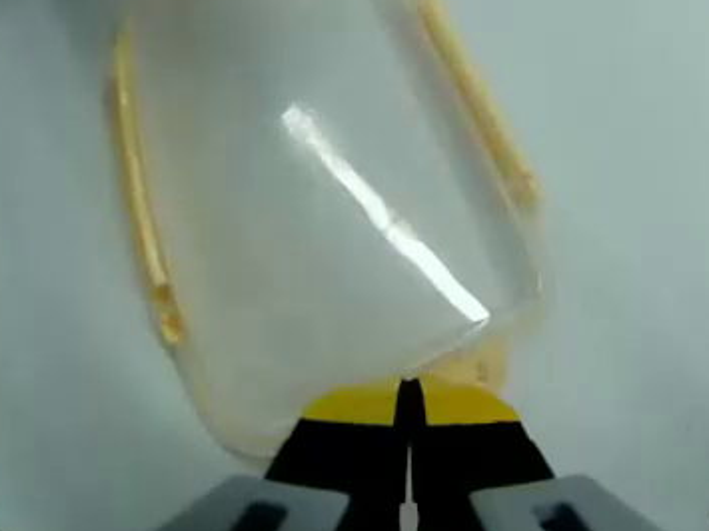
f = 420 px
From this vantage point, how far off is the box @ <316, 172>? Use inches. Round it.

6 in from the camera.

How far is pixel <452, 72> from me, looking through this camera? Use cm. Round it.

Its depth is about 17 cm.

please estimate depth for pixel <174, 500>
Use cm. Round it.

Looks like 12 cm.

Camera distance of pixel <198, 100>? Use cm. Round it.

I'd say 15 cm.

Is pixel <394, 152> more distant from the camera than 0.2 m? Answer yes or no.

No

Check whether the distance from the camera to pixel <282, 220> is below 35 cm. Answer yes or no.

Yes

